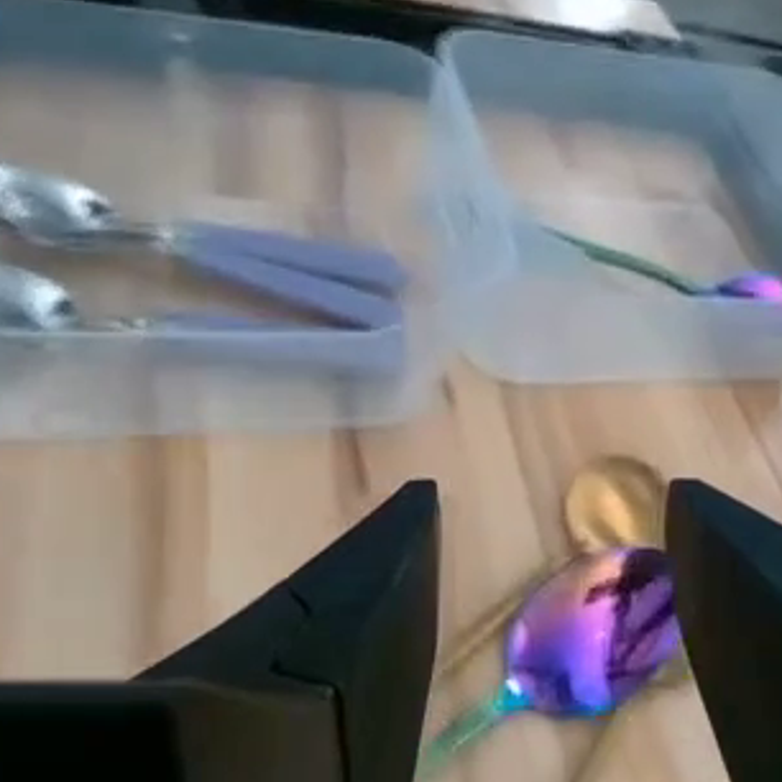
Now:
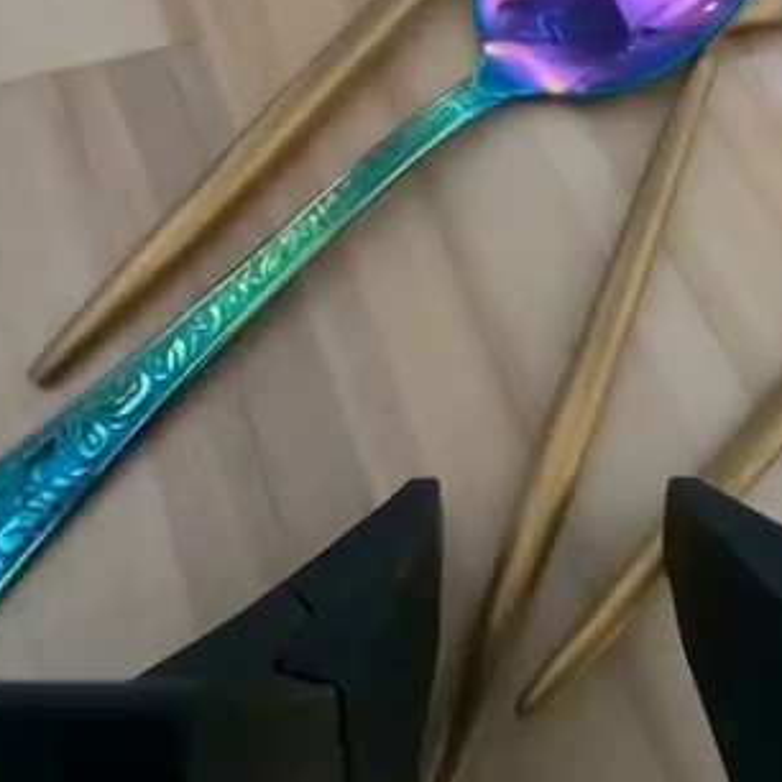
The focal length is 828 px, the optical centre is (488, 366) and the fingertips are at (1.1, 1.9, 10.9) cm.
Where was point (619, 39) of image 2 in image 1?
[570, 701]
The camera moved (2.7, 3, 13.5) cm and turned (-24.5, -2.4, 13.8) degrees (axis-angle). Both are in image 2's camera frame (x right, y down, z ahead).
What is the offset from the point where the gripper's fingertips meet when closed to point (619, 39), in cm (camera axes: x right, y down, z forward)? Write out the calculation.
Match in image 1: (570, 701)
Lens distortion: small
With the camera's turn undone = (570, 701) rotated by (24.5, 2.4, -13.8) degrees = (630, 303)
Parallax in y = 303 - 39 = 264 px
Pixels from centre = 303 - 366 = -63 px
Depth = (focal length × move down - pixels from centre × move ahead) / parallax = (828 × 3 - (-63) × 13.5) / 264 = (2484 - (-850.5)) / 264 = 3334.5 / 264 = 12.6 cm
Right of the camera = (x - centre x) × depth / focal length = (619 - 488) × 12.6 / 828 = 2.0 cm
Down from the camera = (y - centre y) × depth / focal length = (39 - 366) × 12.6 / 828 = -5.0 cm
Offset = (right, down, depth) - fingertips = (2.0, -5.0, 12.6) - (1.1, 1.9, 10.9) = (0.9, -6.9, 1.7) cm
If I closed now, would that point be between the fingertips? no
